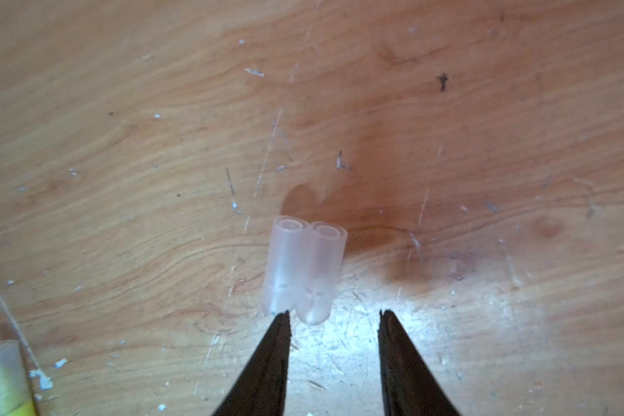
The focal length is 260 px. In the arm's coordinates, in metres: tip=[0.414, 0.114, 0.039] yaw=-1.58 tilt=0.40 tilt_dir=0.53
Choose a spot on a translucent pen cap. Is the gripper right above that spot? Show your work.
Translucent pen cap: at (308, 294)
Spot straight below the gripper: (342, 292)
Gap right in the picture ≈ -0.012 m
Gap up in the picture ≈ 0.004 m
Picture right, in the arm's axes = (cos(yaw), sin(yaw)) = (cos(-1.58), sin(-1.58)) = (-0.009, -1.000)
Picture up, in the arm's axes = (-sin(yaw), cos(yaw)) = (1.000, -0.009)
Move = gap right × picture right + gap up × picture up = -0.012 × (-0.009, -1.000) + 0.004 × (1.000, -0.009) = (0.004, 0.012) m
Goal = tip + move = (0.414, 0.114) + (0.004, 0.012) = (0.418, 0.126) m
Distance to move = √(0.004² + 0.012²) = 0.013 m
Lined up (within 0.02 m)? 0.013 < 0.02, so yes
